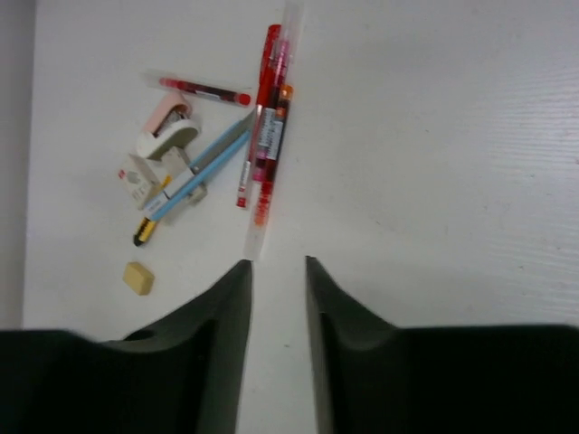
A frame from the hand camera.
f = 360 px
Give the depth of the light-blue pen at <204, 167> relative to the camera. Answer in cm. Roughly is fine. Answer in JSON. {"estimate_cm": 31}
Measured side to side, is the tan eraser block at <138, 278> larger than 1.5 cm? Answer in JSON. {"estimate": true}
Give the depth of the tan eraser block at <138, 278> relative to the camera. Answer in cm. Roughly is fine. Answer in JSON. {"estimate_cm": 36}
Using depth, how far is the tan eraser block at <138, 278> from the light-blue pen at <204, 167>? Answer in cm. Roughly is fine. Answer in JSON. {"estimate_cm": 14}
